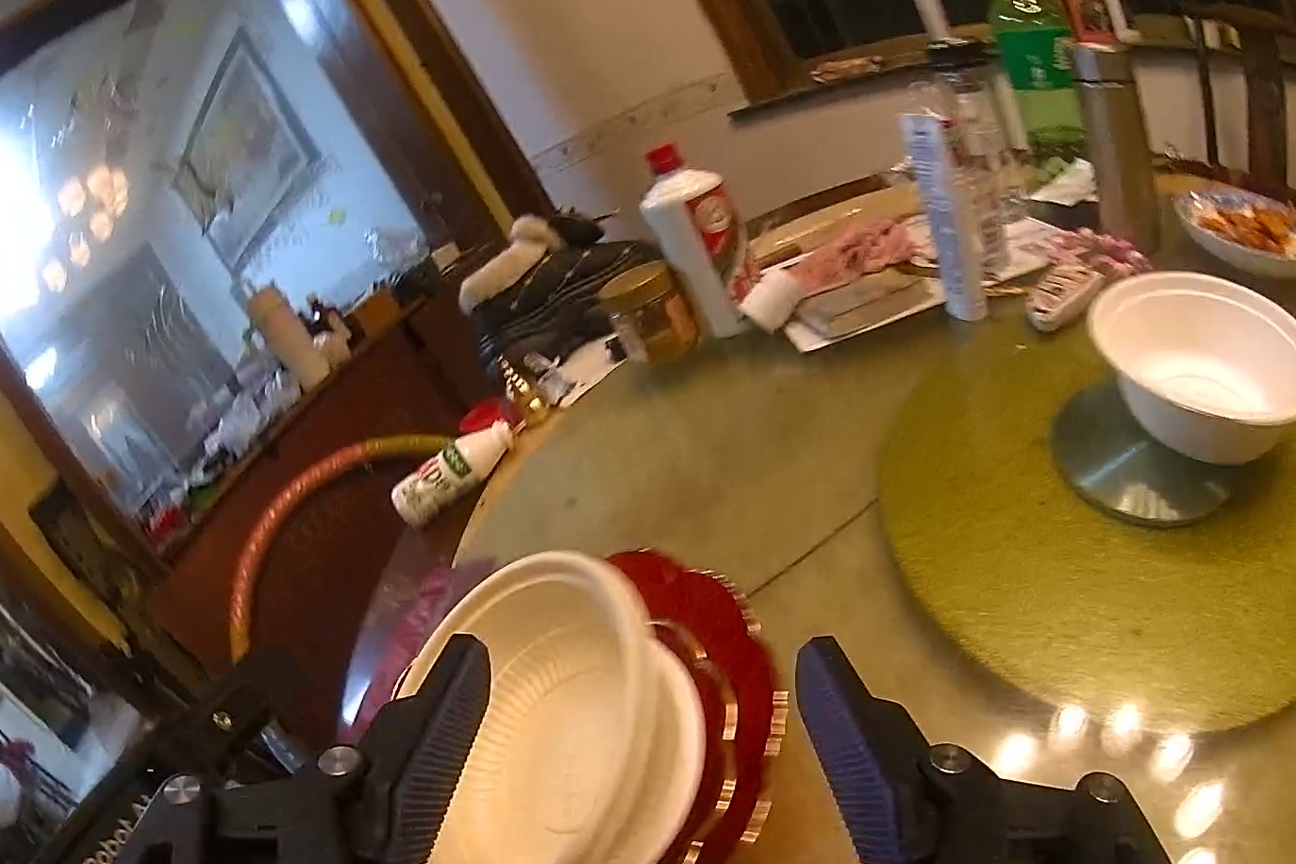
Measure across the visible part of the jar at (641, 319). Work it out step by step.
Actual span: about 7.1 cm
Edge pixels: (616, 333), (684, 297)
Span in the image = sqrt((684 - 616)^2 + (333 - 297)^2) = 77 px
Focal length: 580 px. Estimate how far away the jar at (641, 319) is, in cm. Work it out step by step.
Distance from the camera = focal length * actual span / span in the image = 580 * 7.1 / 77 = 53.5 cm
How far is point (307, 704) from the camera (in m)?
0.999
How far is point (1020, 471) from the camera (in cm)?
27.0
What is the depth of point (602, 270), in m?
0.678
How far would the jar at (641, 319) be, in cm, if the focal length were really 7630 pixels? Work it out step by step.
Distance from the camera = focal length * actual span / span in the image = 7630 * 7.1 / 77 = 703.5 cm
